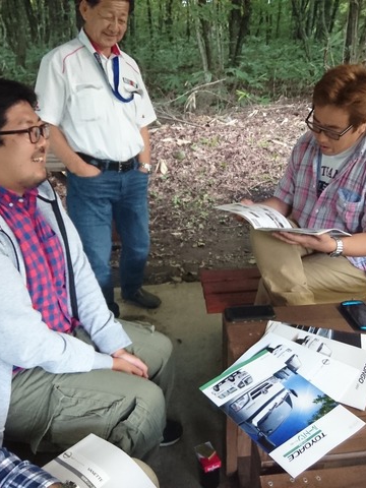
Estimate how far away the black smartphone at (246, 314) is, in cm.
164.1
